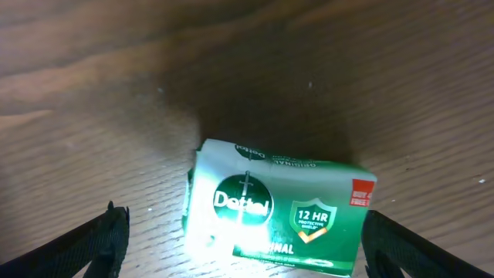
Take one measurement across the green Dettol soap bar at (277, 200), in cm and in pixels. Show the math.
True span ≈ 5.0 cm
Endpoints: (266, 260), (286, 157)
Apparent span = sqrt((286 - 266)^2 + (260 - 157)^2) = 105 px
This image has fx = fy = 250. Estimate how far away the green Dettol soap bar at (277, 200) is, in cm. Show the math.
Depth = focal length * true span / apparent span = 250 * 5.0 / 105 = 11.9 cm
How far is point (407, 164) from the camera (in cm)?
14.1
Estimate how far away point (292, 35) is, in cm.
13.1
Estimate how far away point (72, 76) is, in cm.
13.5
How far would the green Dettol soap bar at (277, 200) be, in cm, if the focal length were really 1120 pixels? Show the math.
Depth = focal length * true span / apparent span = 1120 * 5.0 / 105 = 53.3 cm
